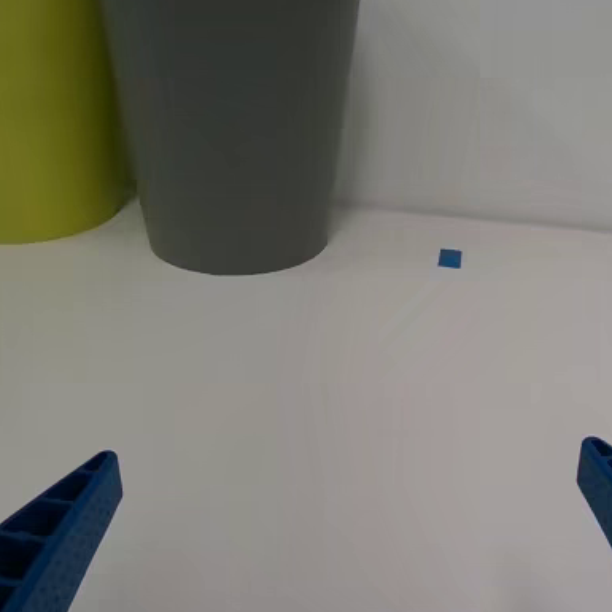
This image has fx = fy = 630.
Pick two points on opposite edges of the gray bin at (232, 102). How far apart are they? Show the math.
True span: about 16.4 cm
Edges: (121, 106), (340, 120)
Apparent span = sqrt((340 - 121)^2 + (120 - 106)^2) = 219 px
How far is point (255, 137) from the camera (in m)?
0.44
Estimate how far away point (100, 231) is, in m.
0.56
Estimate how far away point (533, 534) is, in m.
0.28
